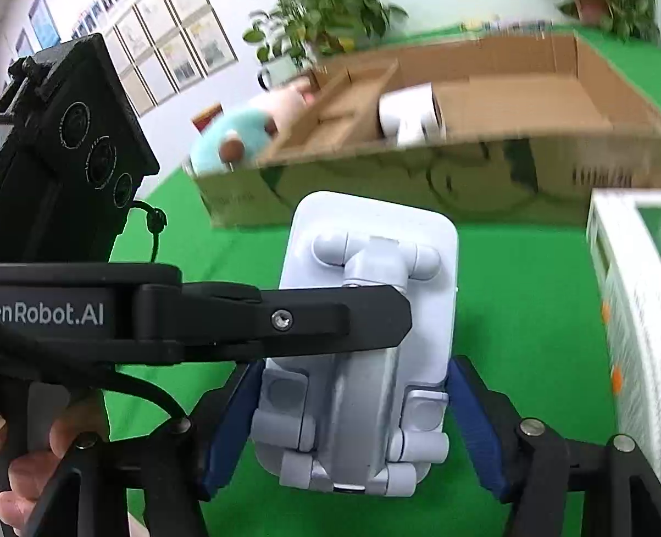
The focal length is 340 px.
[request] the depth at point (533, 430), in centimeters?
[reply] 6.5 centimeters.
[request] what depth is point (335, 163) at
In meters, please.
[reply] 0.230 meters.
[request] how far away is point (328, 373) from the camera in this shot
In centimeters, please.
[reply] 10.6 centimeters.
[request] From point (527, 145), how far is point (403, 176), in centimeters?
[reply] 8.5 centimeters.
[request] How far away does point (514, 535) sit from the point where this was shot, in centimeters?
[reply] 3.8 centimeters.
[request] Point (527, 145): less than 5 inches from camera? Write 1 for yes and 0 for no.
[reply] 0
